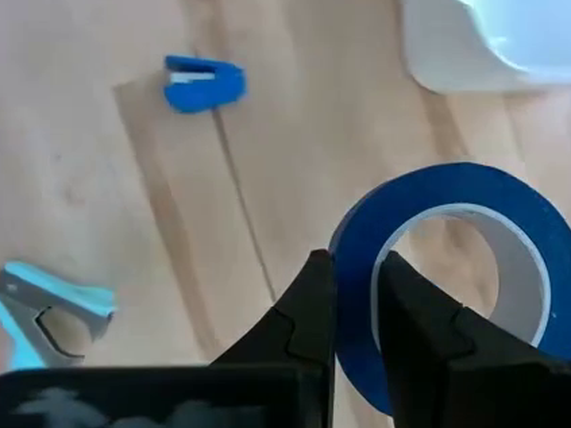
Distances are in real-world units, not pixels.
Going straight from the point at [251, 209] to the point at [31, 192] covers ten centimetres.
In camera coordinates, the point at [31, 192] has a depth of twenty-two centimetres.
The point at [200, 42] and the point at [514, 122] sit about twenty centimetres from each other.
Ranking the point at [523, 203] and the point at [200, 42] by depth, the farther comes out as the point at [200, 42].
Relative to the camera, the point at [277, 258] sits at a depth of twenty-four centimetres.
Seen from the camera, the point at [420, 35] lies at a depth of twenty-three centimetres.
